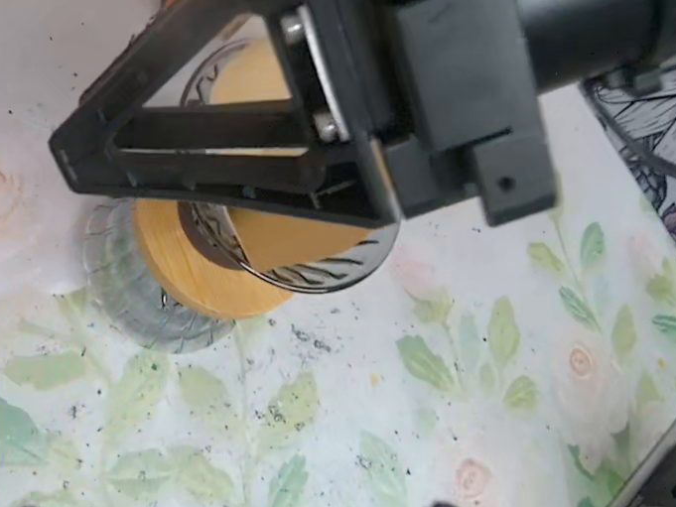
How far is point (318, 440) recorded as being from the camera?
44.9cm

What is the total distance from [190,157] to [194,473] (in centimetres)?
28.6

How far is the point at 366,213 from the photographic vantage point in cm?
14.7

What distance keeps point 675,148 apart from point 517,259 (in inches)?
10.79

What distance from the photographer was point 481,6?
0.114 metres

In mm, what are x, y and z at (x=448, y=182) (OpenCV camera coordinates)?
(21, -15, 143)

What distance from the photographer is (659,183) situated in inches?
30.59

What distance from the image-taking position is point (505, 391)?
1.792 ft

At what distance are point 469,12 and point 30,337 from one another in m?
0.330

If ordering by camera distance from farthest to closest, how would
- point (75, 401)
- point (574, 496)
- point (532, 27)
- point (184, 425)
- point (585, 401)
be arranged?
point (585, 401) > point (574, 496) > point (184, 425) > point (75, 401) > point (532, 27)

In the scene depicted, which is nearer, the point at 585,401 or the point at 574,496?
the point at 574,496

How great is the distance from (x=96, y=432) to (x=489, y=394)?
29.4cm

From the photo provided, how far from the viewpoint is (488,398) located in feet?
1.757

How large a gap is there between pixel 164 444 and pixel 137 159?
0.902 feet

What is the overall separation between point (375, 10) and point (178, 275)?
8.23 inches

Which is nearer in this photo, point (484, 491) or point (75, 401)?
point (75, 401)

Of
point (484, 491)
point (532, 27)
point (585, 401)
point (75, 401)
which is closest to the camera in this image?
point (532, 27)

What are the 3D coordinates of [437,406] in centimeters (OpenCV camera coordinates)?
(6.5, 9.8, 50.7)

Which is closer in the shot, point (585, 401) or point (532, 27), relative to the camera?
point (532, 27)

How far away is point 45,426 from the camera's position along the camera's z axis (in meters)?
0.359

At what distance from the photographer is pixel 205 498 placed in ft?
1.310

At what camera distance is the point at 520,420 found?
1.792 feet

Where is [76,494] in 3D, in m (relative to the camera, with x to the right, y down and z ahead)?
(-0.143, 0.120, 0.360)
